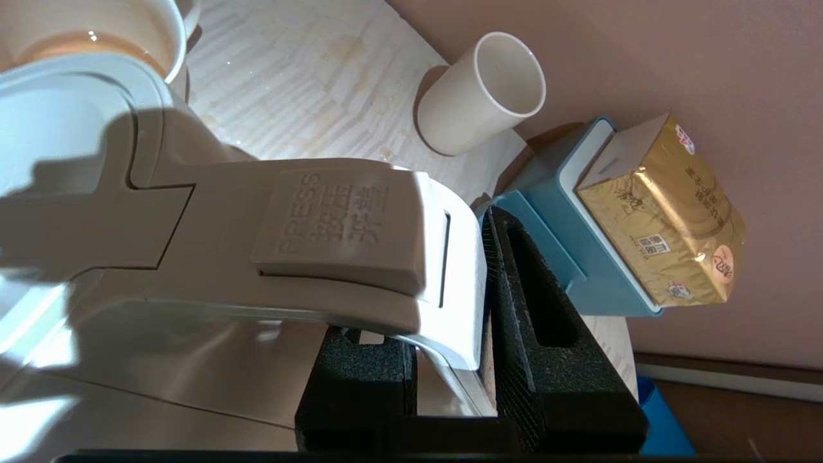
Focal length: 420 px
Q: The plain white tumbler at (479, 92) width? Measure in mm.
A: About 65 mm across.
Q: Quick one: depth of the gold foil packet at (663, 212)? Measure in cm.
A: Approximately 31.0 cm.
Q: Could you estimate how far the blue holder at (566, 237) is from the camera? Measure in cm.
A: 37.2 cm from the camera.
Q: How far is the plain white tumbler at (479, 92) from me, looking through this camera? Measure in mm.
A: It's about 308 mm away.
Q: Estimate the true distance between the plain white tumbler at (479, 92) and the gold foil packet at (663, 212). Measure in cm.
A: Around 16.5 cm, point to point.
